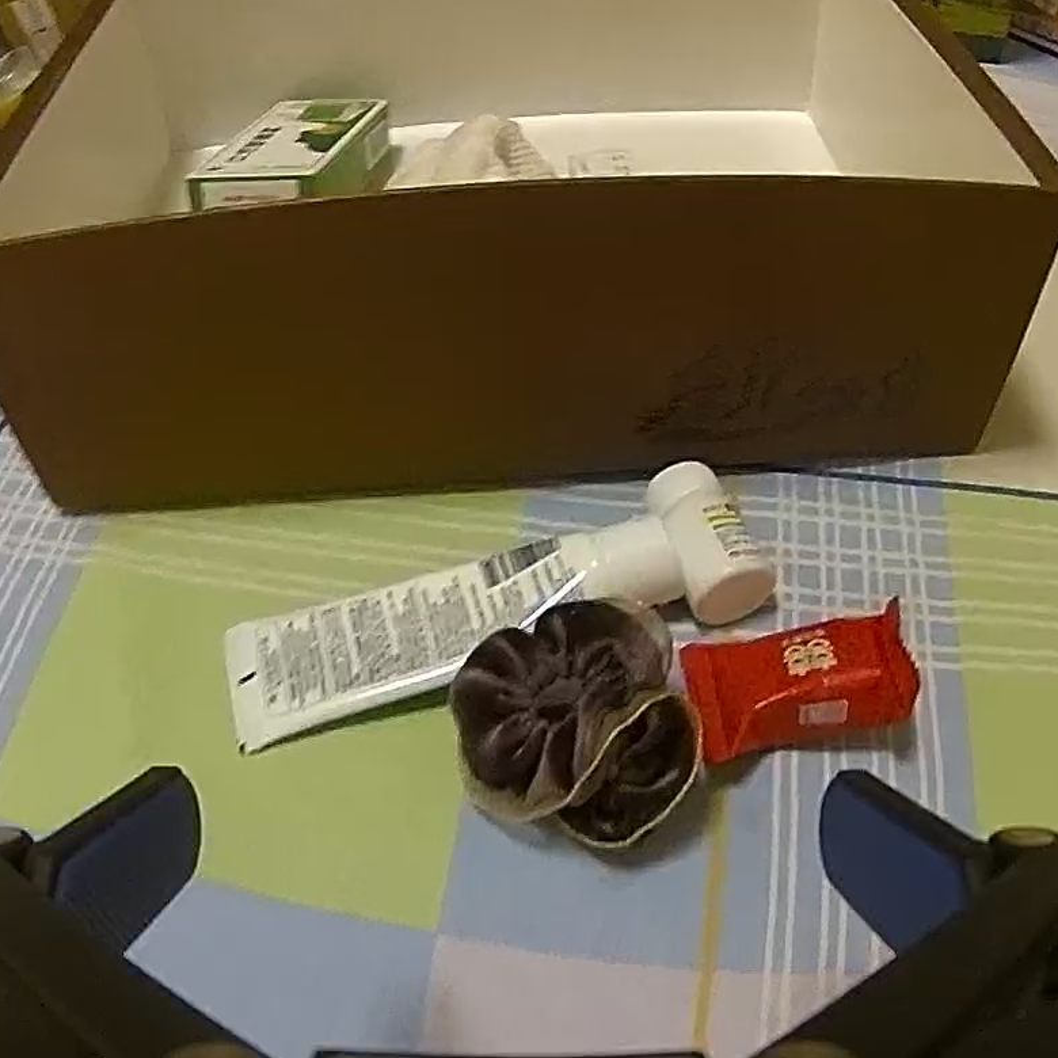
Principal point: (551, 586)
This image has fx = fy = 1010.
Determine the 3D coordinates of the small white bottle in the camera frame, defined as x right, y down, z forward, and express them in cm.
(5.9, 0.3, 29.5)
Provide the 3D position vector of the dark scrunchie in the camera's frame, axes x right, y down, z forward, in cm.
(1.6, 4.7, 24.6)
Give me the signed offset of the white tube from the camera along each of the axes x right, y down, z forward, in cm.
(-3.6, 3.2, 30.2)
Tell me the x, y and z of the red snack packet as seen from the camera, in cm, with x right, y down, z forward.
(7.8, 4.4, 26.3)
